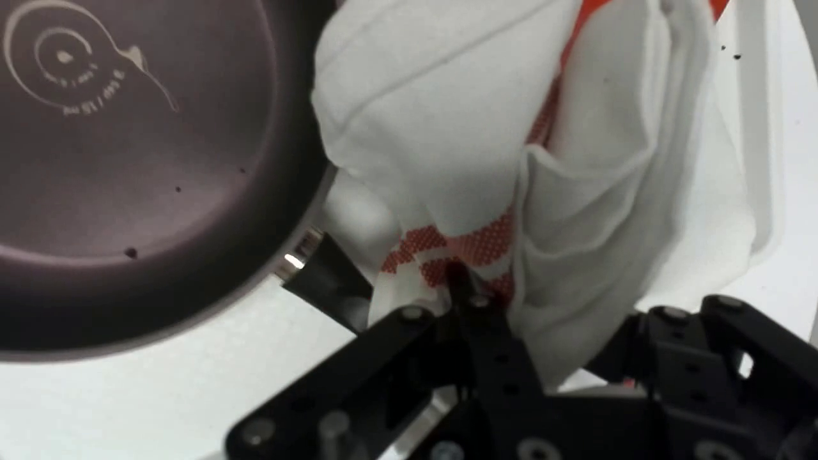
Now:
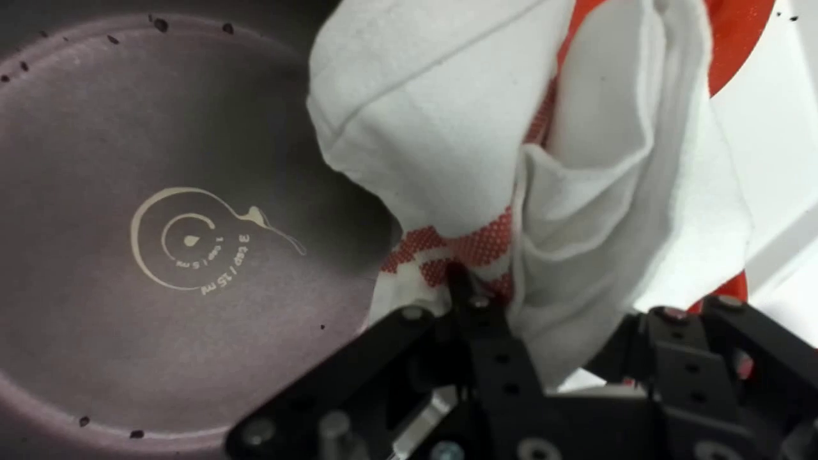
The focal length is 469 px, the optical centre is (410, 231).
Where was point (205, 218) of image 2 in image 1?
[84, 41]
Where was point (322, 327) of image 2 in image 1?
[177, 189]
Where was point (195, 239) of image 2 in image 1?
[69, 57]
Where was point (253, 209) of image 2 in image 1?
[134, 49]
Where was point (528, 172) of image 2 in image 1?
moved
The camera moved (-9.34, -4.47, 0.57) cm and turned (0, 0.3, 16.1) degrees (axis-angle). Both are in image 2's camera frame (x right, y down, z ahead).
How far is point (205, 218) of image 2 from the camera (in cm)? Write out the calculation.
Match in image 1: (84, 41)
Lens distortion: small
With the camera's turn undone = (84, 41) rotated by (0, -0.3, -16.1) degrees = (40, 139)
Shift in x = 40 − 205 = -165 px
Pixels from centre = 40 − 410 = -370 px
Depth = (focal length × move right − pixels from centre × move ahead) ÷ shift = (469 × (-9.34) − (-370) × 0.57) ÷ (-165) = (-4380.46 − (-210.9)) ÷ (-165) = -4169.56 ÷ (-165) = 25.3 cm
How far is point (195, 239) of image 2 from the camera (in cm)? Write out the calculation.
Match in image 1: (69, 57)
Lens distortion: small
With the camera's turn undone = (69, 57) rotated by (0, -0.3, -16.1) degrees = (30, 158)
Shift in x = 30 − 195 = -165 px
Pixels from centre = 30 − 410 = -380 px
Depth = (focal length × move right − pixels from centre × move ahead) ÷ shift = (469 × (-9.34) − (-380) × 0.57) ÷ (-165) = (-4380.46 − (-216.6)) ÷ (-165) = -4163.86 ÷ (-165) = 25.2 cm
